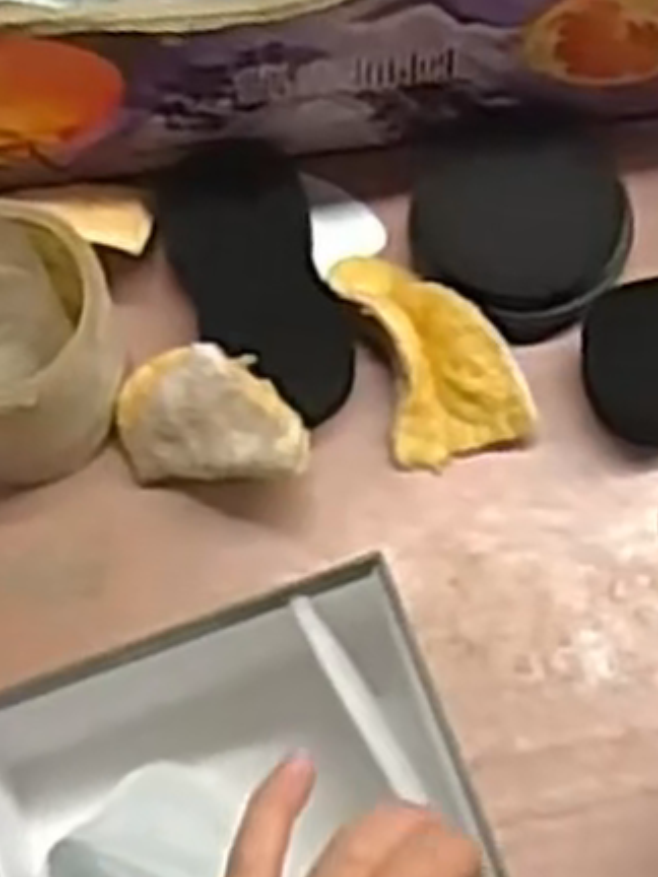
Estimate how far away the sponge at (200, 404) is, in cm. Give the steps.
Edges: (114, 427), (306, 428)
Real span: about 7.7 cm
Span in the image = sqrt((306 - 114)^2 + (428 - 427)^2) = 192 px
Focal length: about 1630 px
Distance = focal length * real span / span in the image = 1630 * 7.7 / 192 = 65.4 cm
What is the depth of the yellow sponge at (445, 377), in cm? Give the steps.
Edges: (360, 258), (438, 471)
Real span: about 9.4 cm
Span in the image = sqrt((438 - 360)^2 + (471 - 258)^2) = 227 px
Distance = focal length * real span / span in the image = 1630 * 9.4 / 227 = 67.5 cm
